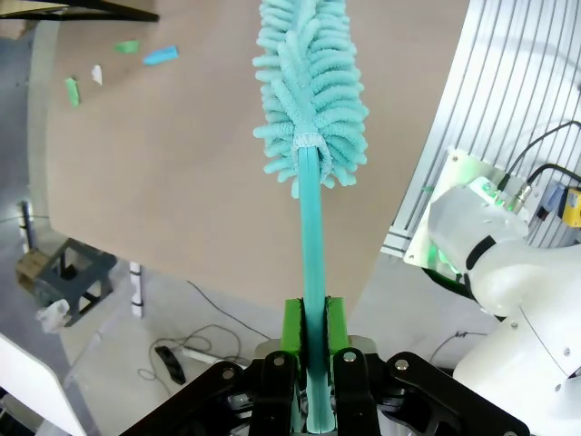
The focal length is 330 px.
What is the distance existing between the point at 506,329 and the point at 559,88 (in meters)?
0.500

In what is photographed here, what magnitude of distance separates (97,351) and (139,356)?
0.422 meters

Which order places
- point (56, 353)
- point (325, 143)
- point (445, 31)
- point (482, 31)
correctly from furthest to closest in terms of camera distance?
point (56, 353)
point (482, 31)
point (445, 31)
point (325, 143)

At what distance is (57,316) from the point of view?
4.143ft

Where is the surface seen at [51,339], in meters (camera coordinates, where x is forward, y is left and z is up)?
(2.149, 2.076, -0.985)

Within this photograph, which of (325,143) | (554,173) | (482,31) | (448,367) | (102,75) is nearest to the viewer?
(325,143)

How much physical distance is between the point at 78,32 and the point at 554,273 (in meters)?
0.736

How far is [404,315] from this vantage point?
5.237ft

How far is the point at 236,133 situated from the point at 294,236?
0.561 feet

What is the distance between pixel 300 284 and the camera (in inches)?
20.64

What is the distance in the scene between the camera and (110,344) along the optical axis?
200.7 centimetres

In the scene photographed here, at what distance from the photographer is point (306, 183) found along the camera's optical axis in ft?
0.484

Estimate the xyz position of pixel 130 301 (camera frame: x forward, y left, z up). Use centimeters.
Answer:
(177.5, 98.1, -46.2)

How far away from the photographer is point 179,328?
1.825 metres

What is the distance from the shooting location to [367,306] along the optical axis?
1593 mm

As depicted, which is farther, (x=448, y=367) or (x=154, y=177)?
(x=448, y=367)

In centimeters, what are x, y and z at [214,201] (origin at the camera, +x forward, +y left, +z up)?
(47.6, 11.7, 3.3)

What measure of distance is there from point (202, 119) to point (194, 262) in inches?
9.21

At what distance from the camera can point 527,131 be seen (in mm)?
504

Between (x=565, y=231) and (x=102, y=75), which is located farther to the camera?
(x=565, y=231)

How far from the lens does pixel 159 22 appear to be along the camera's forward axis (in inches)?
14.52

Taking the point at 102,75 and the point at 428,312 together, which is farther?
the point at 428,312

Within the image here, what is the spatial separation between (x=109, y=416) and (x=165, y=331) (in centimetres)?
183.8
